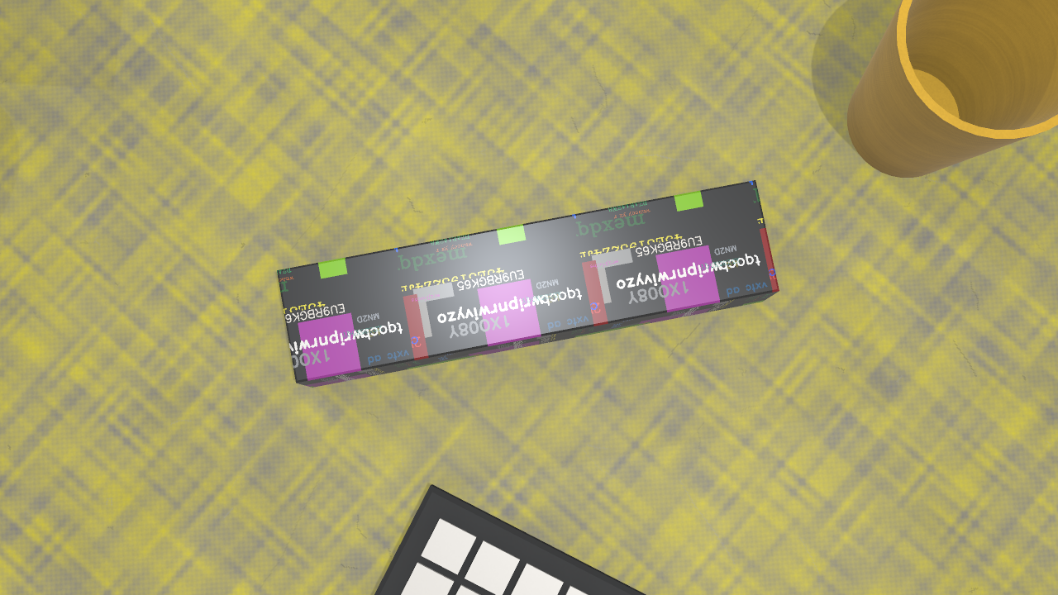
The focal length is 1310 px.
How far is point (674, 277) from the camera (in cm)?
49.8
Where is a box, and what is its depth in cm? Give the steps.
Pixel: (527, 284)
Endpoints: (286, 330), (768, 239)
Size in pixels = √((768 - 286)² + (330 - 239)²) = 491 px
True size ≈ 18.7 cm
Distance from the camera = focal length × true size / size in pixels = 1310 × 18.7 / 491 = 49.9 cm
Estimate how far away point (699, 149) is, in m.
0.543
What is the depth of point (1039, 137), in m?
0.543
